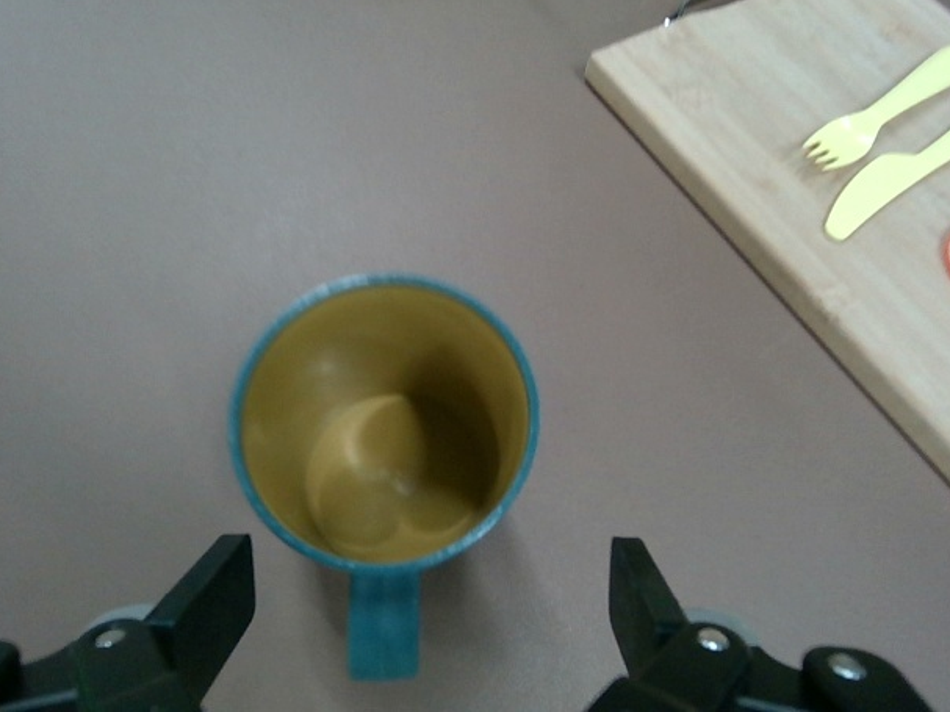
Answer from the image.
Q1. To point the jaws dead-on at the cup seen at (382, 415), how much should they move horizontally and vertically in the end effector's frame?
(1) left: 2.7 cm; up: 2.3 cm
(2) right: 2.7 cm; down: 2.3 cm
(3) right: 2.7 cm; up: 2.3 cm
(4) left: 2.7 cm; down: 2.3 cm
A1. 1

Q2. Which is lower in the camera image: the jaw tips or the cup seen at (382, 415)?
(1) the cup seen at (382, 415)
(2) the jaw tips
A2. 2

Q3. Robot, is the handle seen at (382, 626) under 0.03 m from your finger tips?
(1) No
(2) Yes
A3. 2

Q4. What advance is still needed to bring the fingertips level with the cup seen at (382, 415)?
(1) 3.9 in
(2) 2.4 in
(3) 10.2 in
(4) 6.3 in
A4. 1

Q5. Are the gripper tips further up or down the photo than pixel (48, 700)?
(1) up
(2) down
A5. 1

